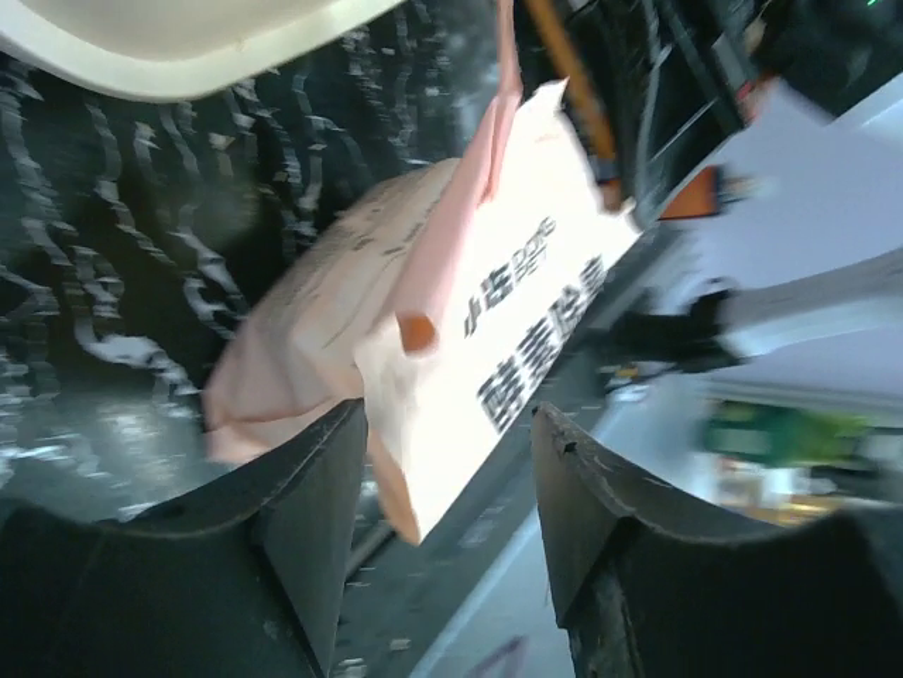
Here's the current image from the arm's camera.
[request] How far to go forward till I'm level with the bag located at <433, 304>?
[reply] It's 1.3 inches.
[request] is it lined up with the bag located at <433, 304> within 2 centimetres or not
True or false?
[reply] true
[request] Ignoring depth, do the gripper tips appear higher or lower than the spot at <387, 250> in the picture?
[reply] The gripper tips are lower in the picture.
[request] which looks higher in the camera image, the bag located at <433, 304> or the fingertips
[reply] The bag located at <433, 304> is higher in the camera image.
